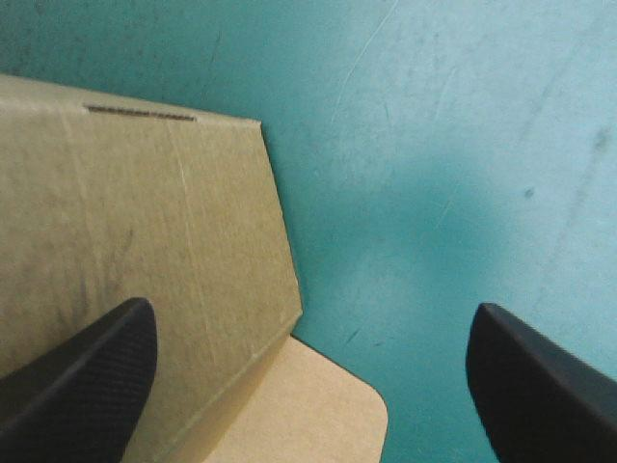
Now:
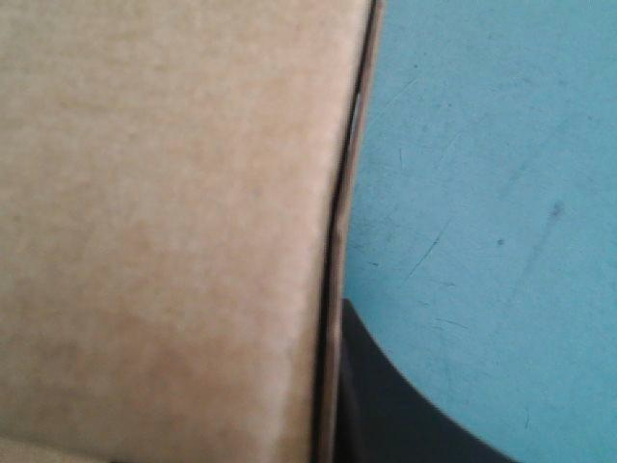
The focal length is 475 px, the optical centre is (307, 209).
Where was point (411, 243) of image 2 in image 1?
[418, 213]
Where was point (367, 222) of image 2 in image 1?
[363, 198]
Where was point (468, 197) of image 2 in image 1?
[478, 145]
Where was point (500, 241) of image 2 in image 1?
[530, 191]
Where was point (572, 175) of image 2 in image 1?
[616, 87]
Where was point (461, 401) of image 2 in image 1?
hidden
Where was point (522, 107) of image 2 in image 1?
[533, 13]
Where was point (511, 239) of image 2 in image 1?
[543, 186]
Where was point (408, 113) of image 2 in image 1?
[387, 59]
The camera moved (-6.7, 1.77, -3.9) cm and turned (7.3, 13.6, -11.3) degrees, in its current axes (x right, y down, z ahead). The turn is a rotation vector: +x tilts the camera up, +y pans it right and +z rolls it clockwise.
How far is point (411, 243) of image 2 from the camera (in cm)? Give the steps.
In image 1: (418, 213)
Lens distortion: small
Corrected for the turn = (418, 213) rotated by (-7.3, -13.6, 11.3) degrees = (296, 283)
Disparity in x = 296 − 411 = -115 px
Pixels from centre = 296 − 307 = -11 px
Depth = (focal length × move right − pixels from centre × move ahead) / disparity = (475 × (-6.7) − (-11) × (-3.9)) / (-115) = (-3182.5 − 42.9) / (-115) = -3225.4 / (-115) = 28.0 cm
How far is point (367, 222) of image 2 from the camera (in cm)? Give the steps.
In image 1: (363, 198)
Lens distortion: small
Corrected for the turn = (363, 198) rotated by (-7.3, -13.6, 11.3) degrees = (245, 259)
Disparity in x = 245 − 367 = -122 px
Pixels from centre = 245 − 307 = -62 px
Depth = (focal length × move right − pixels from centre × move ahead) / disparity = (475 × (-6.7) − (-62) × (-3.9)) / (-122) = (-3182.5 − 241.8) / (-122) = -3424.3 / (-122) = 28.1 cm
